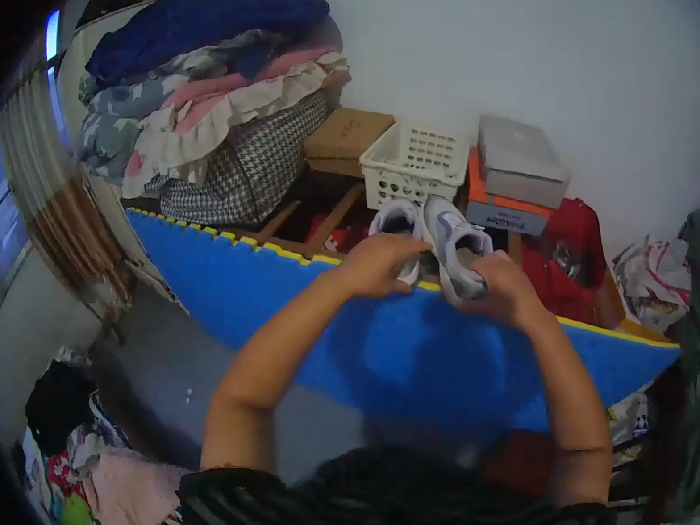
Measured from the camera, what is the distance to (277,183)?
2.360 ft

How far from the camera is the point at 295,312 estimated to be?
308mm

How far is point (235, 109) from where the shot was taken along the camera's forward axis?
0.553m

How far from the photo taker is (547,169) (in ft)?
1.701

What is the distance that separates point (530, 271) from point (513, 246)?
223 millimetres

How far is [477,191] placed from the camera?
64.9 centimetres

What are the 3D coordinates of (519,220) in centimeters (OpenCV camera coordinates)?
(45.6, -12.1, 64.1)

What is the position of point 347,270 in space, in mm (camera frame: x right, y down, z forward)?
(-3, 10, 322)

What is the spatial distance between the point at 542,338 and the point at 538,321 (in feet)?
0.069

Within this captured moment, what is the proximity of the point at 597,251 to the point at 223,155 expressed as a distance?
116.0cm

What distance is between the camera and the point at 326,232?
2.431 ft

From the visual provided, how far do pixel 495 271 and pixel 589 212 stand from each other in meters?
0.748

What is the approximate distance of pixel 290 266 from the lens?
580 mm

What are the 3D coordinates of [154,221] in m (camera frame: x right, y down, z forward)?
(-0.707, -0.152, 0.800)

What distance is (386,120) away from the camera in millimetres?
835

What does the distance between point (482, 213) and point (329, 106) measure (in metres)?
0.658

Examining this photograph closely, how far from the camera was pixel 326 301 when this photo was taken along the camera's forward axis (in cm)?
31.7
